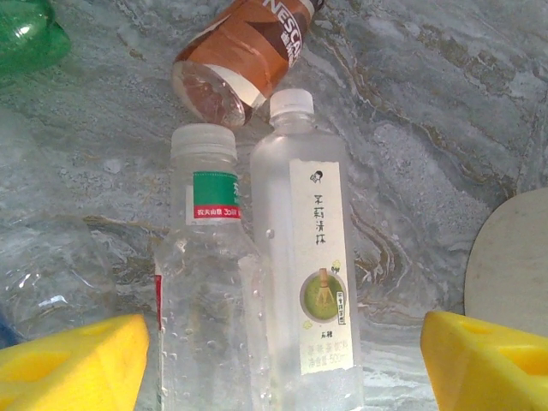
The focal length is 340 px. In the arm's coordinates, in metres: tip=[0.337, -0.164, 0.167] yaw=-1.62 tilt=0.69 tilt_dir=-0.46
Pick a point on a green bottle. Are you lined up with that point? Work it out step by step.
Green bottle: at (35, 42)
Spot straight below the gripper: (230, 300)
Offset right in the image ≈ -0.112 m
Offset up in the image ≈ 0.146 m
Image right, in the arm's axes = (cos(yaw), sin(yaw)) = (cos(-1.62), sin(-1.62)) = (-0.049, -0.999)
Image up, in the arm's axes = (-sin(yaw), cos(yaw)) = (0.999, -0.049)
Move = offset right × image right + offset up × image up = -0.112 × (-0.049, -0.999) + 0.146 × (0.999, -0.049) = (0.151, 0.105) m
New position = tip + move = (0.337, -0.164) + (0.151, 0.105) = (0.488, -0.059) m
Length of the move = √(0.151² + 0.105²) = 0.184 m
Lined up (within 0.02 m)? 0.184 ≥ 0.02, so no
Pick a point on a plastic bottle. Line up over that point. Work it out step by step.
Plastic bottle: at (300, 180)
Spot straight below the gripper: (230, 300)
Offset right in the image ≈ 0.041 m
Offset up in the image ≈ 0.069 m
Image right, in the arm's axes = (cos(yaw), sin(yaw)) = (cos(-1.62), sin(-1.62)) = (-0.049, -0.999)
Image up, in the arm's axes = (-sin(yaw), cos(yaw)) = (0.999, -0.049)
Move = offset right × image right + offset up × image up = 0.041 × (-0.049, -0.999) + 0.069 × (0.999, -0.049) = (0.067, -0.044) m
New position = tip + move = (0.337, -0.164) + (0.067, -0.044) = (0.404, -0.208) m
Length of the move = √(0.067² + (-0.044)²) = 0.080 m
Lined up before moving (within 0.02 m)? 0.080 ≥ 0.02, so no
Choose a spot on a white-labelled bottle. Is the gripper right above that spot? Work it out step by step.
White-labelled bottle: at (210, 265)
Spot straight below the gripper: (230, 300)
Offset right in the image ≈ -0.011 m
Offset up in the image ≈ 0.018 m
Image right, in the arm's axes = (cos(yaw), sin(yaw)) = (cos(-1.62), sin(-1.62)) = (-0.049, -0.999)
Image up, in the arm's axes = (-sin(yaw), cos(yaw)) = (0.999, -0.049)
Move = offset right × image right + offset up × image up = -0.011 × (-0.049, -0.999) + 0.018 × (0.999, -0.049) = (0.019, 0.010) m
New position = tip + move = (0.337, -0.164) + (0.019, 0.010) = (0.356, -0.154) m
Length of the move = √(0.019² + 0.010²) = 0.021 m
Lined up (within 0.02 m)? 0.021 ≥ 0.02, so no
